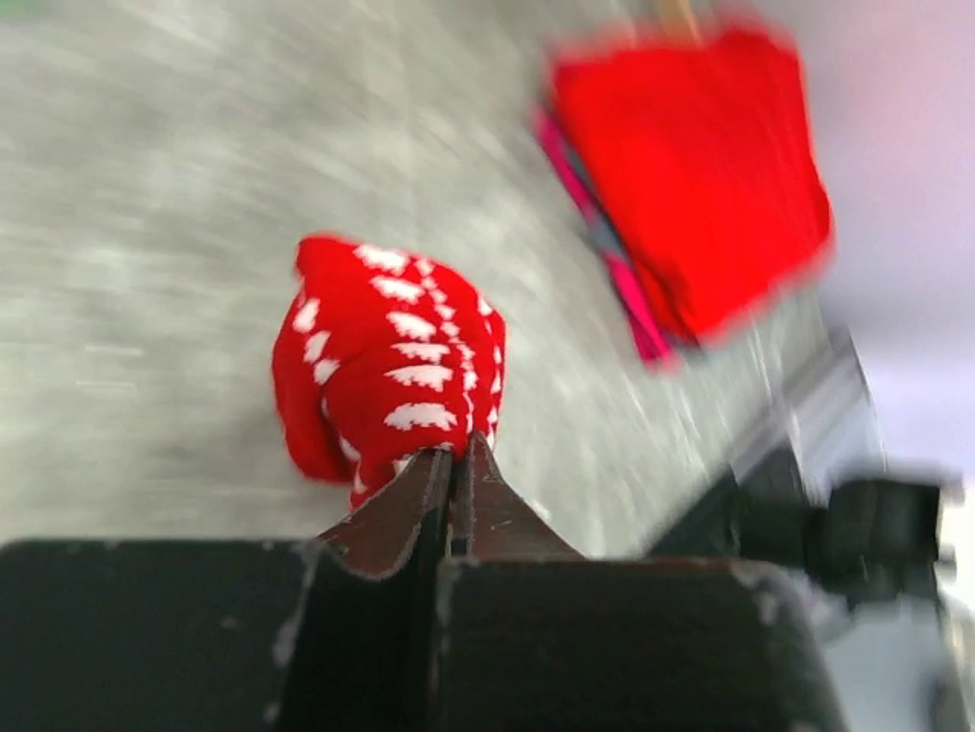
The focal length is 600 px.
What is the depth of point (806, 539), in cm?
41.6
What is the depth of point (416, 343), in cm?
14.6
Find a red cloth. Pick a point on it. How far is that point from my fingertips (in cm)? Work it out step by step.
Where the fingertips would meet: pixel (461, 441), depth ~ 14.9 cm
Red cloth: pixel (689, 136), depth ~ 42.2 cm
Ahead = object depth - fingertip depth = 42.2 - 14.9 = 27.3 cm
Right of the fingertips ~ 15.1 cm
Down from the fingertips ~ -18.4 cm
Total distance = sqrt(ahead**2 + right**2 + down**2) = sqrt(27.3**2 + 15.1**2 + (-18.4)**2) = 36.2 cm
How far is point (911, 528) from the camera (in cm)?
35.9
